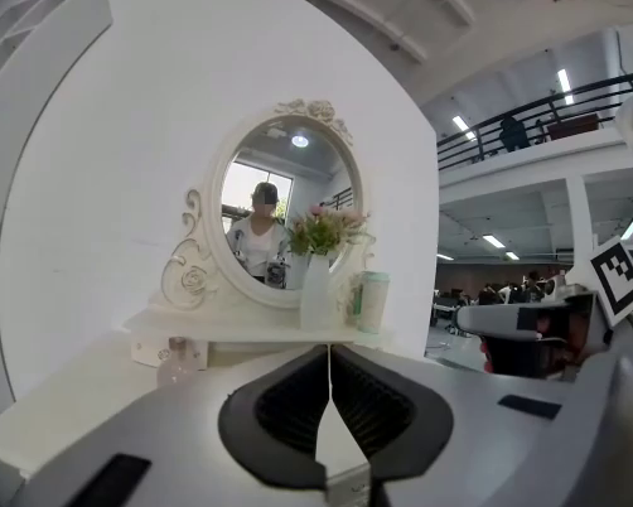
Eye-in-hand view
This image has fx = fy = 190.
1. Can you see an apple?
No
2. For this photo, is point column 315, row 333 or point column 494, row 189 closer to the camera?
Point column 315, row 333
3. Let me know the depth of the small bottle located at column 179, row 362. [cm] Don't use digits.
Thirty-two centimetres
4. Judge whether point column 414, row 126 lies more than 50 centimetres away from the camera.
Yes
